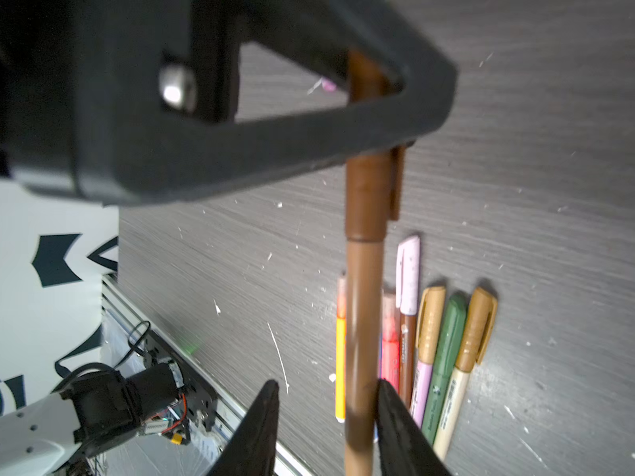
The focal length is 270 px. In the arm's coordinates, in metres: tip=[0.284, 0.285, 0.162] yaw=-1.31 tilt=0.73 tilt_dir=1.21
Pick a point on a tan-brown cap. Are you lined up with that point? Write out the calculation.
Tan-brown cap: at (481, 313)
Where the gripper would land, going straight down: (429, 299)
Error right in the picture ≈ 0.034 m
Error up in the picture ≈ -0.004 m
Picture right, in the arm's axes = (cos(yaw), sin(yaw)) = (cos(-1.31), sin(-1.31)) = (0.258, -0.966)
Picture up, in the arm's axes = (-sin(yaw), cos(yaw)) = (0.966, 0.258)
Move = error right × picture right + error up × picture up = 0.034 × (0.258, -0.966) + (-0.004) × (0.966, 0.258) = (0.005, -0.034) m
Target = tip + move = (0.284, 0.285) + (0.005, -0.034) = (0.289, 0.251) m
Length of the move = √(0.005² + (-0.034)²) = 0.034 m
Lined up (within 0.02 m)? 0.034 ≥ 0.02, so no
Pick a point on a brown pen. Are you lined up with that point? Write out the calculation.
Brown pen: at (407, 261)
Where the gripper would land, going straight down: (429, 299)
Error right in the picture ≈ -0.017 m
Error up in the picture ≈ 0.025 m
Picture right, in the arm's axes = (cos(yaw), sin(yaw)) = (cos(-1.31), sin(-1.31)) = (0.258, -0.966)
Picture up, in the arm's axes = (-sin(yaw), cos(yaw)) = (0.966, 0.258)
Move = error right × picture right + error up × picture up = -0.017 × (0.258, -0.966) + 0.025 × (0.966, 0.258) = (0.020, 0.023) m
Target = tip + move = (0.284, 0.285) + (0.020, 0.023) = (0.304, 0.308) m
Length of the move = √(0.020² + 0.023²) = 0.030 m
Lined up (within 0.02 m)? 0.030 ≥ 0.02, so no
